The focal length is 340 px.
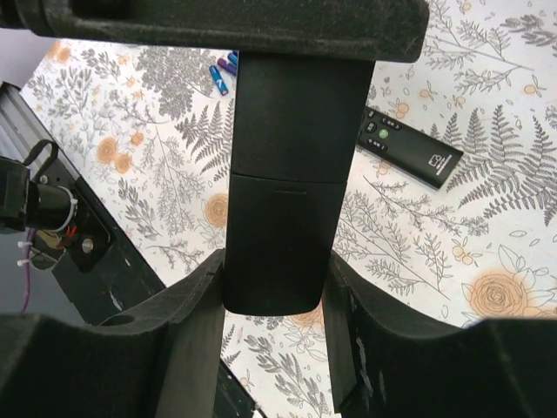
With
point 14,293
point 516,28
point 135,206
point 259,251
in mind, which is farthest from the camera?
point 14,293

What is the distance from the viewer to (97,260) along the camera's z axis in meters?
0.46

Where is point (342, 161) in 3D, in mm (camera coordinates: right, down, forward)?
(20, -16, 105)

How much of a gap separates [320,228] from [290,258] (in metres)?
0.01

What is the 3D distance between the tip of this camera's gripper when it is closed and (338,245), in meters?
0.20

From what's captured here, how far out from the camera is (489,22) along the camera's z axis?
1.074ft

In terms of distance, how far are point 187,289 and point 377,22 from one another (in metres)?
0.09

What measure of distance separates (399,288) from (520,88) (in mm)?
213

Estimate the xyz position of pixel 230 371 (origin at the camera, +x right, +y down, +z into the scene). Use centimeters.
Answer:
(-5.2, 17.0, 36.5)

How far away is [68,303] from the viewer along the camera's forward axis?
18.38 inches

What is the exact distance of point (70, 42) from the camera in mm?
566

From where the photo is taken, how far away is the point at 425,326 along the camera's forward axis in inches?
2.67

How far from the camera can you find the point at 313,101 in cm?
9.5

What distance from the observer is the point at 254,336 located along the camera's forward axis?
1.182 ft

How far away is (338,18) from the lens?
0.08 m

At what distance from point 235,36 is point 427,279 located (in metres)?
0.29

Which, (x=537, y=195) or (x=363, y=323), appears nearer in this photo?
(x=363, y=323)

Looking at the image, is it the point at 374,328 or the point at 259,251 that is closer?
the point at 374,328

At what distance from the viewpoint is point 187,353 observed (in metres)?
0.08

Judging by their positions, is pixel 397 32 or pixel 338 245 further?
pixel 338 245

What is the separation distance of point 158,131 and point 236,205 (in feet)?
1.29

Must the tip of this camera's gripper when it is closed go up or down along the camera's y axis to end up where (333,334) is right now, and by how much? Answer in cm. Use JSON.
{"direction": "down", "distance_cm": 2.3}

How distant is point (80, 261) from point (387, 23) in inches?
19.73

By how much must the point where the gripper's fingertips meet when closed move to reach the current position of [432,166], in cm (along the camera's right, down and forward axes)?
(14.1, -6.1, 16.1)

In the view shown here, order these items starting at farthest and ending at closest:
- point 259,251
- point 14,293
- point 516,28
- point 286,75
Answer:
point 14,293 > point 516,28 > point 259,251 > point 286,75

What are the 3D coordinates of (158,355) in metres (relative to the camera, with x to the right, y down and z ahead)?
(-0.022, 0.026, 0.062)

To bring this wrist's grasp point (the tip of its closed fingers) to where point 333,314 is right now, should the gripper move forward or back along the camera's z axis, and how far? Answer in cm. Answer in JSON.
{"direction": "back", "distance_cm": 3.2}
